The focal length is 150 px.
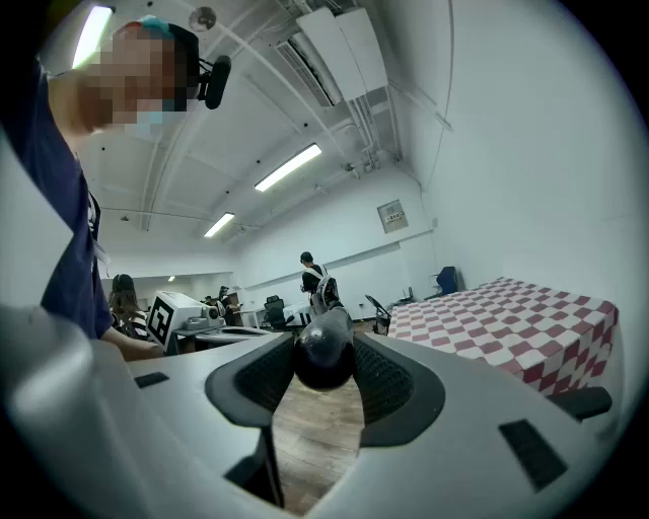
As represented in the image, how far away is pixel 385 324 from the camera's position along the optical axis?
1.84 meters

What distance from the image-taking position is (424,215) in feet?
8.24

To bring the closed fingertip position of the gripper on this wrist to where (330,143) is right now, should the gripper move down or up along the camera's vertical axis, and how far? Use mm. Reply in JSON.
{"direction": "up", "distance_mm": 1996}

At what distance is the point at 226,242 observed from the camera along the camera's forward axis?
4621 millimetres

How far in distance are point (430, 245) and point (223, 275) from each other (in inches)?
257.84

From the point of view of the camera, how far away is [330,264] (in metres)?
3.48

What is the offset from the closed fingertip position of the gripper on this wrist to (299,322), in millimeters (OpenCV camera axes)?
(-623, 1547, 3489)

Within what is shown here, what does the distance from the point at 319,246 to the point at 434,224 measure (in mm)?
2381

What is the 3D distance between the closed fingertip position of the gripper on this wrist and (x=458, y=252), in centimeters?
249.0

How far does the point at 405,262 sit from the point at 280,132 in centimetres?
311.6

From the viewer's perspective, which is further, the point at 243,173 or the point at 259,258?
the point at 259,258

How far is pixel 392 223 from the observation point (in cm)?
278.3

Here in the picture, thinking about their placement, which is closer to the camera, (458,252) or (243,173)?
(458,252)

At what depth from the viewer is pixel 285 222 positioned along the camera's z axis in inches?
152.51

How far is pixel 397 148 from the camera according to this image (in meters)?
2.28

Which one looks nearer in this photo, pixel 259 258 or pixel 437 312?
pixel 437 312

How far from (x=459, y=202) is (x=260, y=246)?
454.7 centimetres

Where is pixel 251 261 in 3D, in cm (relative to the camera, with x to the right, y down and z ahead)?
(-227.9, 8.6, 450.9)

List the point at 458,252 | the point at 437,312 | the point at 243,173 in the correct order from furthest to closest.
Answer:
the point at 243,173, the point at 458,252, the point at 437,312

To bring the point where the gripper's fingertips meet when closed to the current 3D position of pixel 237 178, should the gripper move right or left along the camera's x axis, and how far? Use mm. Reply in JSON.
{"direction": "left", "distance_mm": 1694}

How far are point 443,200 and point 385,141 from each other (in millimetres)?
1571

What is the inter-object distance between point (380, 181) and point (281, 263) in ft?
10.09

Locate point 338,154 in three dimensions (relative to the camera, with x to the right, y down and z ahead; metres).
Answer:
(0.244, -1.946, 2.547)

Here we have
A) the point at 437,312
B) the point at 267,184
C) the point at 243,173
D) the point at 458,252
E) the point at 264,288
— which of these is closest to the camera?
the point at 437,312

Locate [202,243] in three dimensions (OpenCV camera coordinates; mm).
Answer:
(-3724, -440, 3912)

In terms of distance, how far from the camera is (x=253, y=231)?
14.576 ft

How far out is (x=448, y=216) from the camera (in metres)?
1.71
